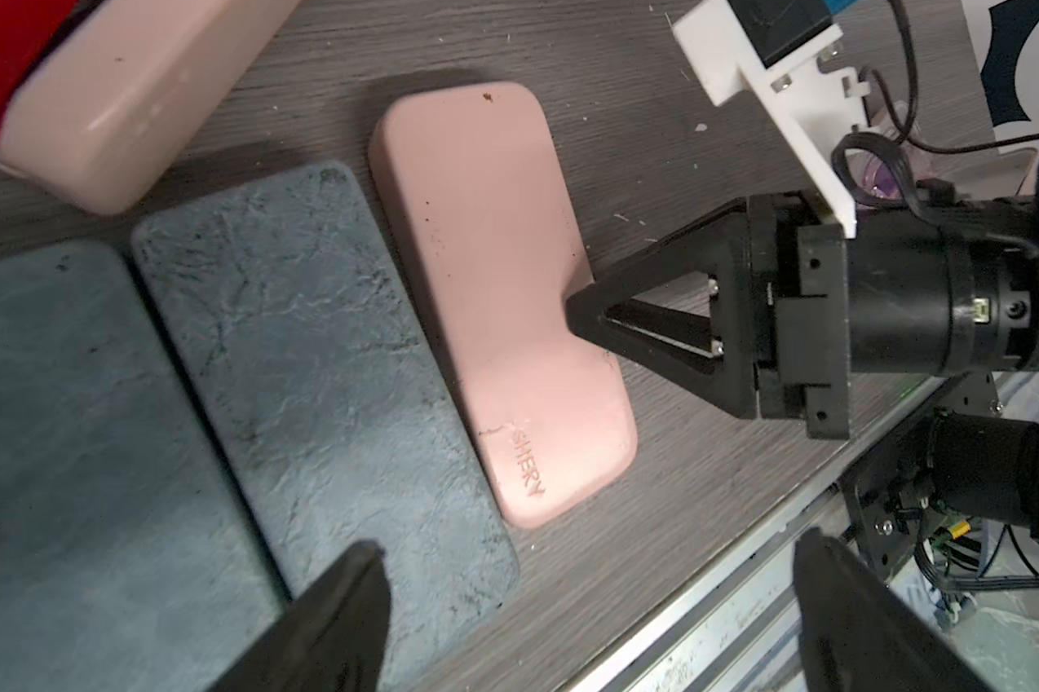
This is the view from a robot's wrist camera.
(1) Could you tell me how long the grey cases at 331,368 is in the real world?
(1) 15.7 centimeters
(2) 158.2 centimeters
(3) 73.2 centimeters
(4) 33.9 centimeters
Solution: 1
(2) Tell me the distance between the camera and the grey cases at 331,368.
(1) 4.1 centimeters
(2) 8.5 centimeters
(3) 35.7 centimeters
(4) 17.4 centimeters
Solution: 4
